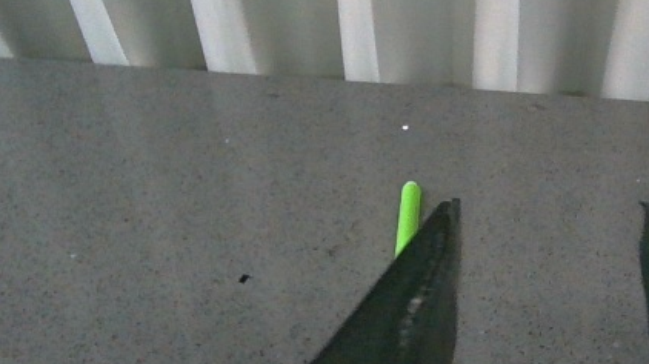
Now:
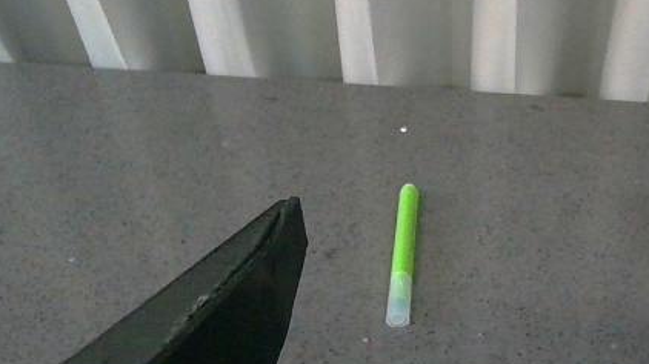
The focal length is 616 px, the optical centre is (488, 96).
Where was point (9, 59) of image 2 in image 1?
[10, 54]
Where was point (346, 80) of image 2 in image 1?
[348, 78]
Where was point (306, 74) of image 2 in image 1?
[308, 71]
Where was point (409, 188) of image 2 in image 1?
[412, 185]
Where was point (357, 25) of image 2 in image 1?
[359, 22]
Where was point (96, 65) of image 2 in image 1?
[97, 61]
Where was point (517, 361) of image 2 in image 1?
[519, 359]
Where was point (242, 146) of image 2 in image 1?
[243, 143]
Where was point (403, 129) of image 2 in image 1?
[405, 127]
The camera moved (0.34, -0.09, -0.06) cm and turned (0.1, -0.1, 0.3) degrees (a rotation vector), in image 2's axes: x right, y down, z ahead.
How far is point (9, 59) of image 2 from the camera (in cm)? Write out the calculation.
In image 1: (10, 54)
Lens distortion: too large to triangulate
Depth ≈ 70.3 cm
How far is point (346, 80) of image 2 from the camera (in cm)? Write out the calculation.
In image 1: (348, 78)
Lens distortion: small
Without the rotation = (348, 78) rotated by (-0.1, 0.1, -0.3) degrees = (349, 80)
Disparity in x = 349 - 346 = 3 px, too small to triangulate
Depth ≈ 69.8 cm
